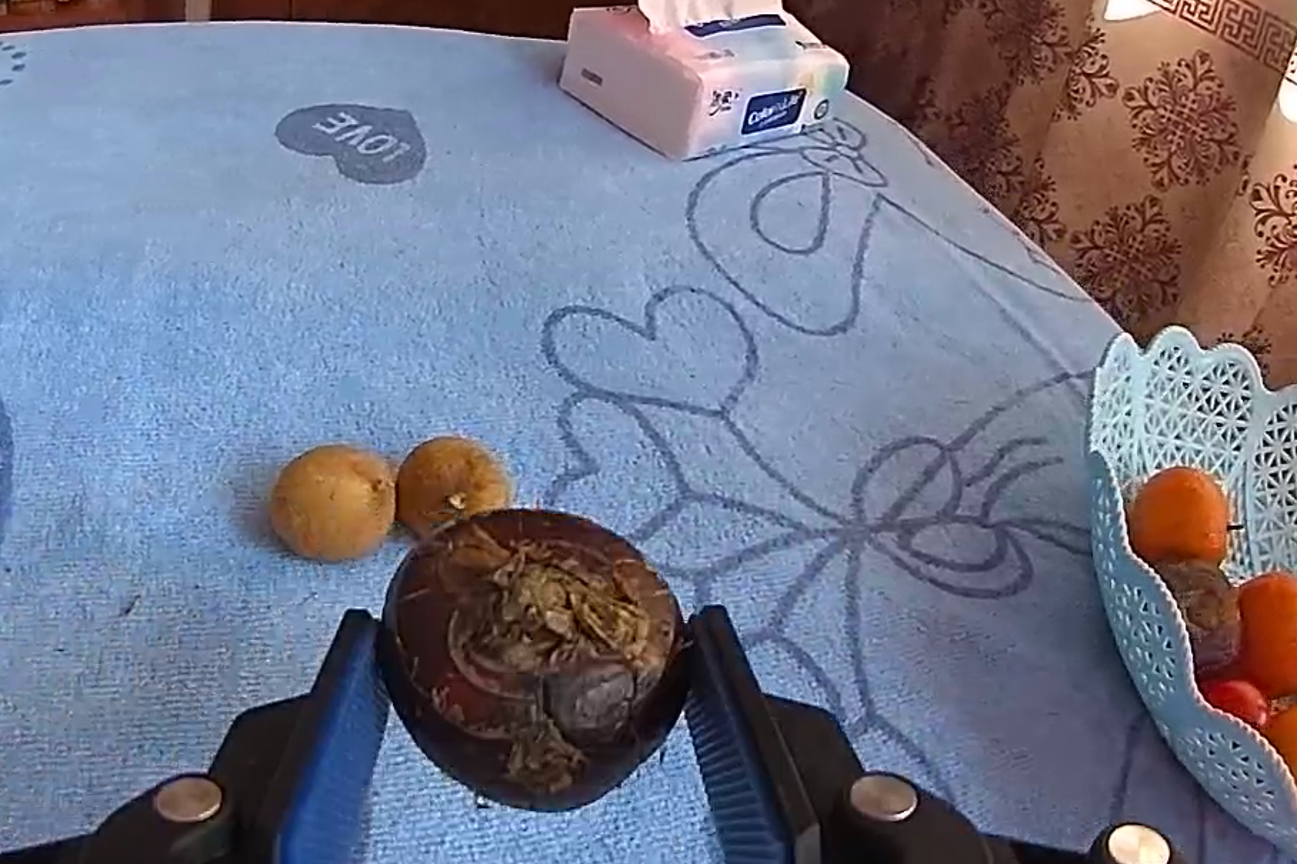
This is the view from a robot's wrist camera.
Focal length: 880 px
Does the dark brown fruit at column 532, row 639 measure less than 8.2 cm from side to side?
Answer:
Yes.
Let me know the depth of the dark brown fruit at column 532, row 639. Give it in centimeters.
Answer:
10.5 cm.
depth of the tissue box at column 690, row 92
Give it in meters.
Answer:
0.371 m.
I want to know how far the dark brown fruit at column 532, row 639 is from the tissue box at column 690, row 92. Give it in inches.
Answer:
12.7 in.
